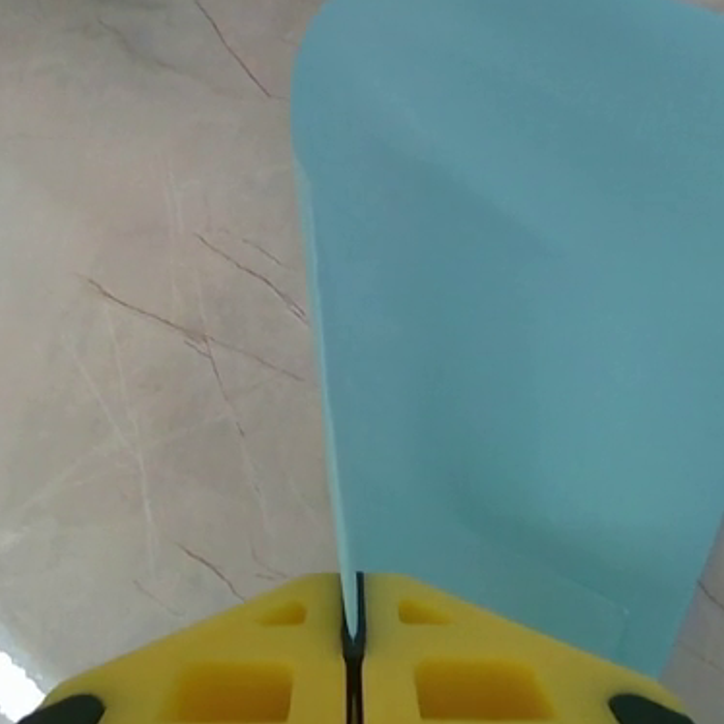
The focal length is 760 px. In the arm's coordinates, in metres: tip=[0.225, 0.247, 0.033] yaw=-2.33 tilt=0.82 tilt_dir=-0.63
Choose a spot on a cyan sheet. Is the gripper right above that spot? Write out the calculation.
Cyan sheet: at (577, 181)
Where the gripper would land: (377, 613)
Gap right in the picture ≈ 0.037 m
Gap up in the picture ≈ 0.070 m
Picture right, in the arm's axes = (cos(yaw), sin(yaw)) = (cos(-2.33), sin(-2.33)) = (-0.688, -0.725)
Picture up, in the arm's axes = (-sin(yaw), cos(yaw)) = (0.725, -0.688)
Move = gap right * picture right + gap up * picture up = 0.037 * (-0.688, -0.725) + 0.070 * (0.725, -0.688) = (0.025, -0.075) m
Goal = tip + move = (0.225, 0.247) + (0.025, -0.075) = (0.250, 0.172) m
Distance to move = sqrt(0.025^2 + (-0.075)^2) = 0.079 m
Lined up (within 0.02 m)? 0.079 >= 0.02, so no
